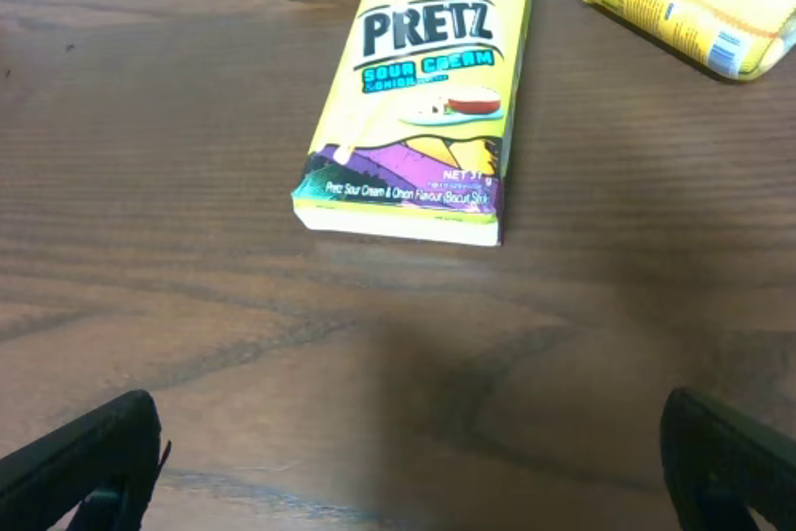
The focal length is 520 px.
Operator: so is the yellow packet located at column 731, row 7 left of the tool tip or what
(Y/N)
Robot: N
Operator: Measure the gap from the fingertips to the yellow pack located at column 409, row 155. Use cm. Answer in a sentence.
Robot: The straight-line distance between the gripper tips and the yellow pack located at column 409, row 155 is 11.5 centimetres.
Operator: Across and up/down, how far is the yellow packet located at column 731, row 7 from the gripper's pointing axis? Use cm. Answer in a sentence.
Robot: The in-plane displacement from the gripper axis to the yellow packet located at column 731, row 7 amounts to 12.4 centimetres to the right and 7.1 centimetres up.
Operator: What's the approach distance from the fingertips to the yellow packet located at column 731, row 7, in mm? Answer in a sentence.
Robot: Depth-wise, along the approach, the yellow packet located at column 731, row 7 lies in front of the fingers by 143 millimetres.
